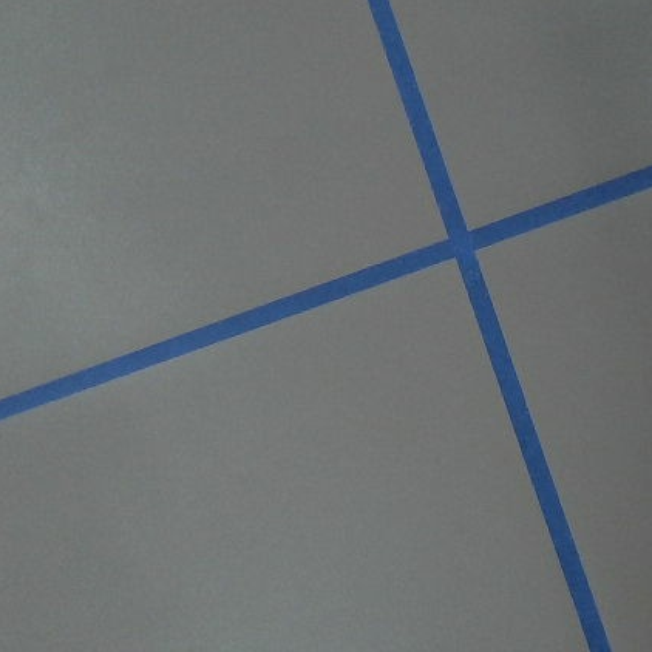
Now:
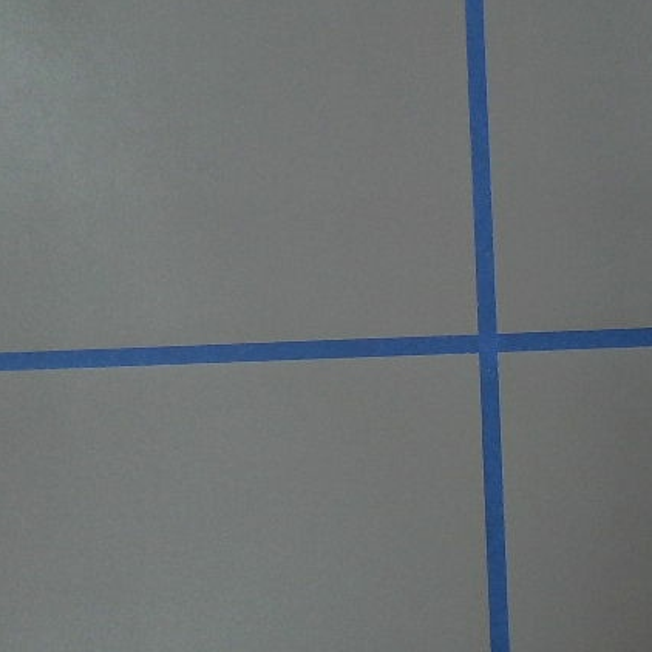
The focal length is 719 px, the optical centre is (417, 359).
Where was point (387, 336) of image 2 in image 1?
[355, 269]
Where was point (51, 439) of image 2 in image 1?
[52, 478]
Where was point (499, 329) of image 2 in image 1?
[469, 226]
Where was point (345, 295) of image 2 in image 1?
[299, 241]
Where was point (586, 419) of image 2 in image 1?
[587, 291]
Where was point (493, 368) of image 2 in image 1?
[475, 268]
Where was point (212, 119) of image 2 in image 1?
[109, 102]
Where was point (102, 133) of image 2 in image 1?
[5, 153]
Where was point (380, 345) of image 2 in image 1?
[351, 280]
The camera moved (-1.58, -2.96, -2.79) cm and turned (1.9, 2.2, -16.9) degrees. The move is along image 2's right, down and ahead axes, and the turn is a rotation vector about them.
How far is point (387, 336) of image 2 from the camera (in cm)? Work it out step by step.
In image 1: (355, 269)
Lens distortion: small
Corrected for the turn = (355, 269) rotated by (-1.9, -2.2, 16.9) degrees = (353, 274)
Shift in y = 274 - 336 = -62 px
Pixels from centre = 274 - 359 = -85 px
Depth = (focal length * move down - pixels from centre * move ahead) / shift = (719 * (-2.96) - (-85) * (-2.79)) / (-62) = (-2128.24 - 237.15) / (-62) = -2365.39 / (-62) = 38.2 cm
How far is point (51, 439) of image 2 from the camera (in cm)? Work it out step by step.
In image 1: (52, 478)
Lens distortion: small
Corrected for the turn = (52, 478) rotated by (-1.9, -2.2, 16.9) degrees = (-8, 387)
Shift in x = -8 - 51 = -59 px
Pixels from centre = -8 - 417 = -425 px
Depth = (focal length * move right - pixels from centre * move ahead) / shift = (719 * (-1.58) - (-425) * (-2.79)) / (-59) = (-1136.02 - 1185.75) / (-59) = -2321.77 / (-59) = 39.4 cm
